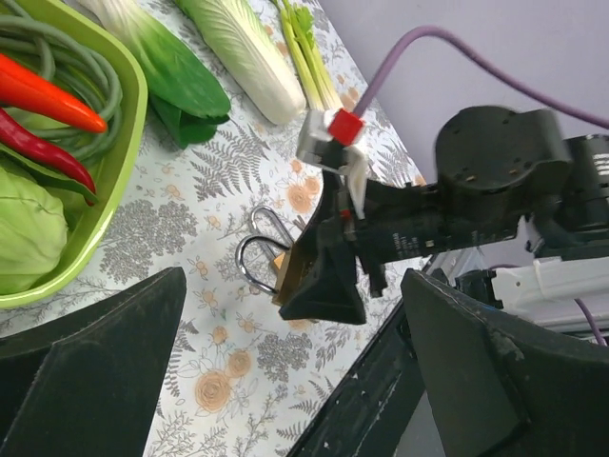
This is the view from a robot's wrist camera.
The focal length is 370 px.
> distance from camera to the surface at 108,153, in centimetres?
Approximately 37 cm
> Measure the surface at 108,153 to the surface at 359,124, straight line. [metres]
Approximately 0.27 m
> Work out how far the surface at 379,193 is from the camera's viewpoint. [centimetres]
Approximately 30 cm
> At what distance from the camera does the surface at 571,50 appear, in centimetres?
Approximately 62 cm
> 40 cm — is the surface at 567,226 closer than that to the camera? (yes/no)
Yes
